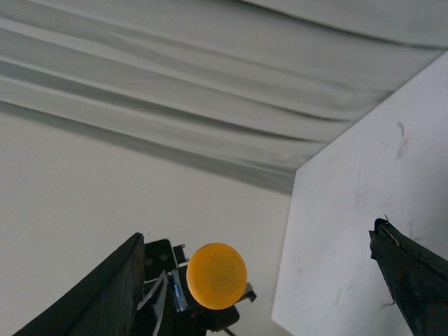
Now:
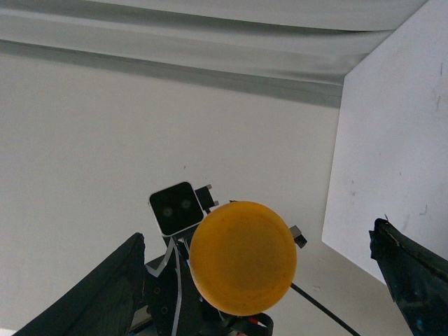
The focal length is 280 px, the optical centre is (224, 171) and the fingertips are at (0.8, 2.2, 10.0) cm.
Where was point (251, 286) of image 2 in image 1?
[221, 291]
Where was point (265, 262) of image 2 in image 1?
[229, 278]
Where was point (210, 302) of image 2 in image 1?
[196, 297]
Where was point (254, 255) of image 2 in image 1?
[224, 273]
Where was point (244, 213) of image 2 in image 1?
[220, 249]
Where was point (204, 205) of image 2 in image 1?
[178, 260]
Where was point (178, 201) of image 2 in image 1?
[158, 254]
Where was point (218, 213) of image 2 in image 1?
[204, 248]
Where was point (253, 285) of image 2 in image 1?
[222, 290]
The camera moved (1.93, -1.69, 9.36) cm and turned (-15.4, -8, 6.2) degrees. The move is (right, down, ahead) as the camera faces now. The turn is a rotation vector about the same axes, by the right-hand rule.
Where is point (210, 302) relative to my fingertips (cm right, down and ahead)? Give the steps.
Same point in image 1: (196, 297)
Lens distortion: small
Without the rotation = (196, 297) rotated by (15.4, 8, -6.2) degrees = (245, 214)
Shift in y = 214 − 302 = -88 px
Pixels from centre = 214 − 171 = 43 px
Depth = (focal length × move down − pixels from centre × move ahead) / shift = (280 × (-1.69) − 43 × 9.36) / (-88) = (-473.2 − 402.48) / (-88) = -875.68 / (-88) = 10.0 cm
Right of the camera = (x − centre x) × depth / focal length = (210 − 224) × 10.0 / 280 = -0.5 cm
Down from the camera = (y − centre y) × depth / focal length = (302 − 171) × 10.0 / 280 = 4.7 cm
From the fingertips = (right, down, depth) − fingertips = (-0.5, 4.7, 10.0) − (0.8, 2.2, 10.0) = (-1.3, 2.5, 0.0) cm
Between the fingers? no
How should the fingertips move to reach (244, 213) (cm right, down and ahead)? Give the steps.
Same point in image 1: (220, 249)
Lens distortion: small
Without the rotation = (220, 249) rotated by (15.4, 8, -6.2) degrees = (263, 170)
Shift in y = 170 − 213 = -43 px
Pixels from centre = 170 − 171 = -1 px
Depth = (focal length × move down − pixels from centre × move ahead) / shift = (280 × (-1.69) − (-1) × 9.36) / (-43) = (-473.2 − (-9.36)) / (-43) = -463.84 / (-43) = 10.8 cm
Right of the camera = (x − centre x) × depth / focal length = (244 − 224) × 10.8 / 280 = 0.8 cm
Down from the camera = (y − centre y) × depth / focal length = (213 − 171) × 10.8 / 280 = 1.6 cm
From the fingertips = (right, down, depth) − fingertips = (0.8, 1.6, 10.8) − (0.8, 2.2, 10.0) = (0.0, -0.6, 0.8) cm
Between the fingers? maybe
